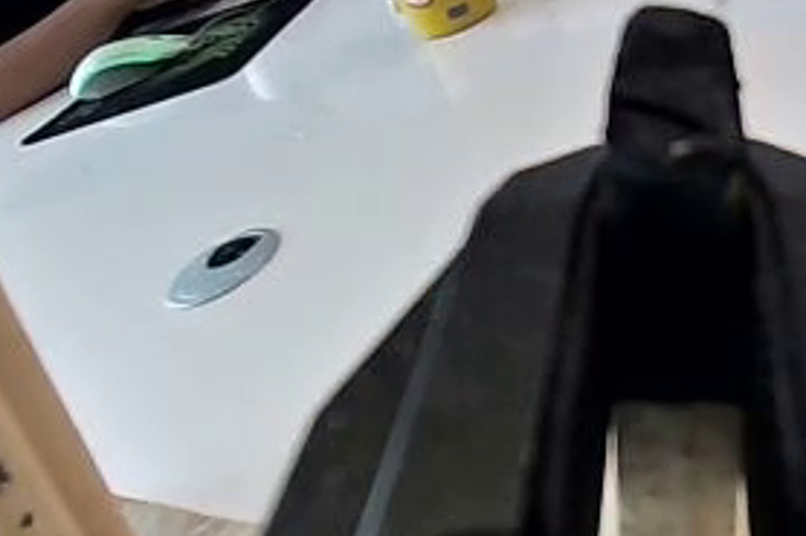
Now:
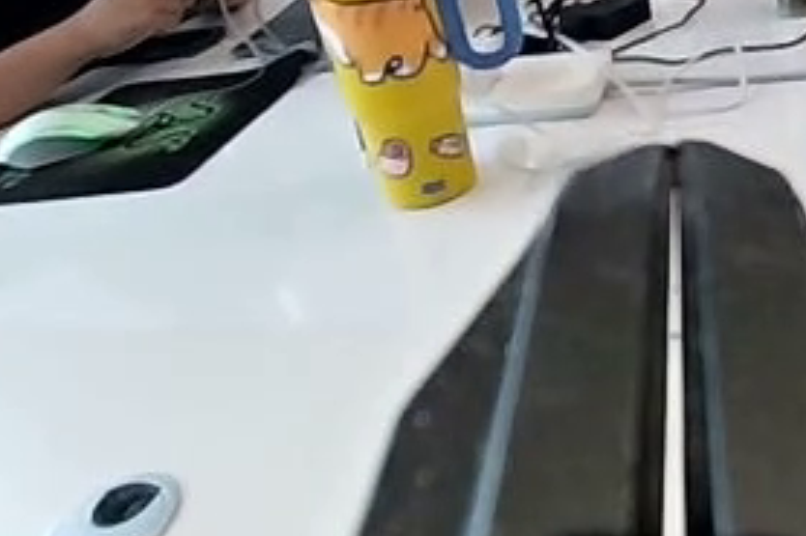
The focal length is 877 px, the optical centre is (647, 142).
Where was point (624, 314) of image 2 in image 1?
on the gripper
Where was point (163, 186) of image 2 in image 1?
[225, 78]
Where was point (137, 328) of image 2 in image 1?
[216, 164]
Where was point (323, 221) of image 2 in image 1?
[364, 63]
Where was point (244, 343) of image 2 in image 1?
[311, 149]
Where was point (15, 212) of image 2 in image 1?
[98, 127]
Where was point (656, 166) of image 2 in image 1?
on the gripper
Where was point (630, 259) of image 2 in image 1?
on the gripper
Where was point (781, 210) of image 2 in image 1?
on the gripper
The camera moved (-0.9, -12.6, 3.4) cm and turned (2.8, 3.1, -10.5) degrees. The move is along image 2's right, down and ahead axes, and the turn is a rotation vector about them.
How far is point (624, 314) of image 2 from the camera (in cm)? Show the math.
Same point in image 1: it moves with the camera, so can't triangulate
Depth by eye ≈ 6.7 cm
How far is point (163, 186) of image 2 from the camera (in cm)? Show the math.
Same point in image 1: (225, 78)
Lens distortion: small
Without the rotation = (225, 78) rotated by (-2.8, -3.1, 10.5) degrees = (183, 38)
Disparity in y = 38 - 186 = -148 px
Pixels from centre = 38 - 142 = -104 px
Depth = (focal length × move down - pixels from centre × move ahead) / disparity = (877 × (-12.6) - (-104) × 3.4) / (-148) = (-11050.2 - (-353.6)) / (-148) = -10696.6 / (-148) = 72.3 cm
